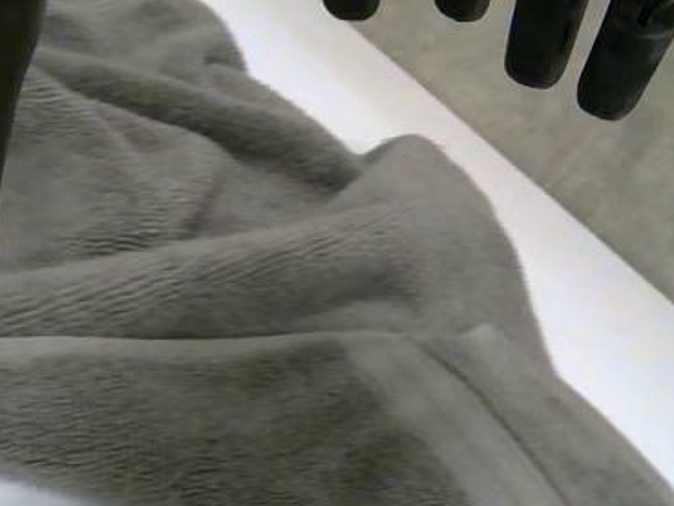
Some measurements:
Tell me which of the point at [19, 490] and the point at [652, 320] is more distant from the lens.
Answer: Looks like the point at [652, 320].
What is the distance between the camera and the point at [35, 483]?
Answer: Maybe 0.196 meters.
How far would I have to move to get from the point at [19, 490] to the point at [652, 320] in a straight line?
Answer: Roughly 0.519 meters.
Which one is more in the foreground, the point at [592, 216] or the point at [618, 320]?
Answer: The point at [618, 320] is closest.
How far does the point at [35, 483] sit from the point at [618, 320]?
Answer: 0.456 meters or so.
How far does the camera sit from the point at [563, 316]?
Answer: 0.494 meters or so.
